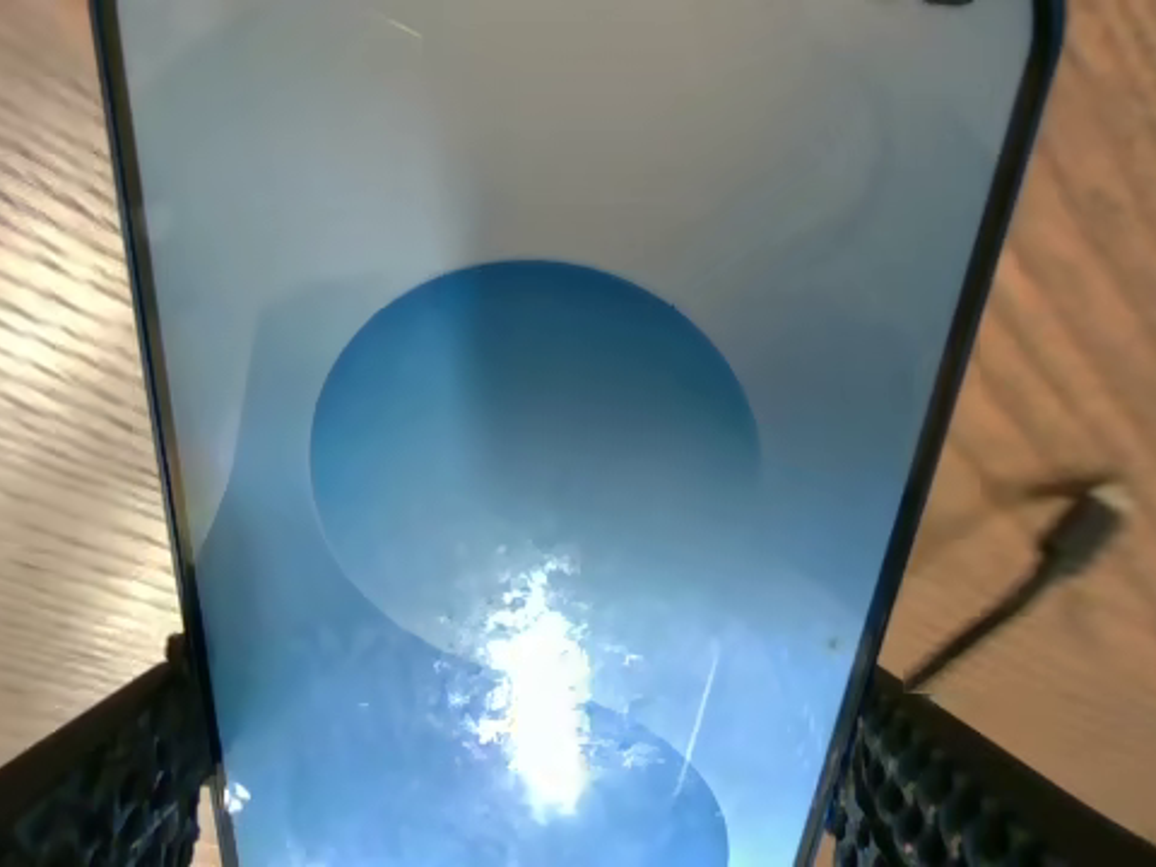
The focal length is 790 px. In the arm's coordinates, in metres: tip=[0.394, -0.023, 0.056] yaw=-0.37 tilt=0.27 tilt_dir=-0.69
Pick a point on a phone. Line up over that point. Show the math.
Phone: at (596, 526)
Going straight down, the gripper lands at: (515, 711)
Offset right in the image ≈ 0.007 m
Offset up in the image ≈ 0.029 m
Image right, in the arm's axes = (cos(yaw), sin(yaw)) = (cos(-0.37), sin(-0.37)) = (0.932, -0.362)
Image up, in the arm's axes = (-sin(yaw), cos(yaw)) = (0.362, 0.932)
Move = offset right · image right + offset up · image up = 0.007 · (0.932, -0.362) + 0.029 · (0.362, 0.932) = (0.017, 0.024) m
Goal = tip + move = (0.394, -0.023) + (0.017, 0.024) = (0.411, 0.001) m
Distance to move = √(0.017² + 0.024²) = 0.029 m
Lined up before the move (within 0.02 m)? 0.029 ≥ 0.02, so no
